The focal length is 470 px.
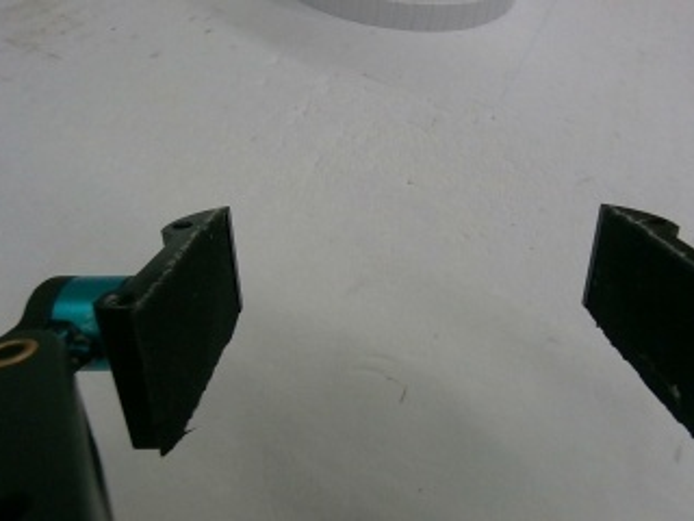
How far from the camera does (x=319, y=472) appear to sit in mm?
119

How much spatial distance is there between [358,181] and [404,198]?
0.062 feet

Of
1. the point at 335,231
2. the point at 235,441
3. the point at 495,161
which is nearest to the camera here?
the point at 235,441

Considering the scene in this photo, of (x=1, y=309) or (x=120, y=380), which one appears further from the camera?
(x=1, y=309)

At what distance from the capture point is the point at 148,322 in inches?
2.86

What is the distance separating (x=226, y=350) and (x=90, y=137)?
4.27 inches

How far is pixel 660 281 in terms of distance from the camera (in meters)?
0.082

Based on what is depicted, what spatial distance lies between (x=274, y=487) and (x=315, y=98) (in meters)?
0.160

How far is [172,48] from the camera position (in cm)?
22.8

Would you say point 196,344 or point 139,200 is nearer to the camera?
point 196,344

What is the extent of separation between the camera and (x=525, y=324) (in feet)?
0.486

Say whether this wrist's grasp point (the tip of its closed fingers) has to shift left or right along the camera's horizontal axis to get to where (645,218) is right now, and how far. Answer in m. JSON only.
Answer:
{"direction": "right", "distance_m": 0.046}

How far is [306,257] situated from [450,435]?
0.071m

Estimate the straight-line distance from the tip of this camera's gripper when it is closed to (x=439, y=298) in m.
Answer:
0.043

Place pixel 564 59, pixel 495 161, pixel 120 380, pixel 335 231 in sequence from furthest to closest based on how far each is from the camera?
pixel 564 59 > pixel 495 161 > pixel 335 231 > pixel 120 380

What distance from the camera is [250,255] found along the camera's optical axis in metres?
0.157

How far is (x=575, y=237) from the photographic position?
17.2 cm

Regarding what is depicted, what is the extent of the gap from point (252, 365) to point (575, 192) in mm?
144

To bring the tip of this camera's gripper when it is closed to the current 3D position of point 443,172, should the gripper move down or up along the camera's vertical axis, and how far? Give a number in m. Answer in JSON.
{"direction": "up", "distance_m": 0.042}

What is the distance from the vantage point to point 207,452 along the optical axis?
120 mm

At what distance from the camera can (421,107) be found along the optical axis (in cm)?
21.5

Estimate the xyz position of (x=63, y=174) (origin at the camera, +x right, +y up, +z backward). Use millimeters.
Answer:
(-100, 30, -173)

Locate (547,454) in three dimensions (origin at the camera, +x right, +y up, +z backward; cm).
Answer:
(5.4, -5.3, -12.4)

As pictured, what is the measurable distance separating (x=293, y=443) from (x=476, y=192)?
0.116 meters

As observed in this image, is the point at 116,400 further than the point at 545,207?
No

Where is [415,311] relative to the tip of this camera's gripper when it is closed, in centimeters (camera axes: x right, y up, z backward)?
(0.6, -1.0, -3.7)

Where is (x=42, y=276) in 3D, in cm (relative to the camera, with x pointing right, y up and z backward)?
(-9.2, -0.5, -14.7)
